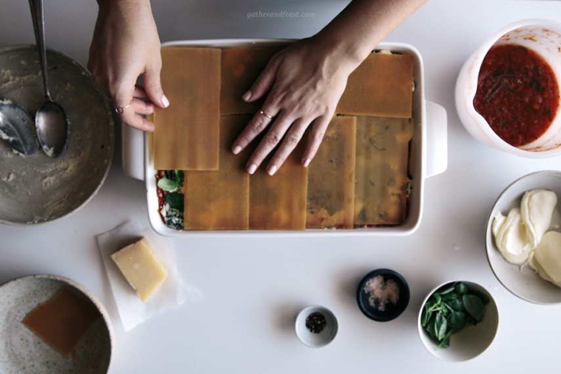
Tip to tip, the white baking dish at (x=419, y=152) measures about 38.1 centimeters.
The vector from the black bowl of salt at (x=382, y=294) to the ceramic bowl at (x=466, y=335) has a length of 12.6 centimeters.
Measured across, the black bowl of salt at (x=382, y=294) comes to 6.9 centimeters.
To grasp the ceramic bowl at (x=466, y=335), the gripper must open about 10.4 centimeters.
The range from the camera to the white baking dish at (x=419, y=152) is 65.6 centimeters.
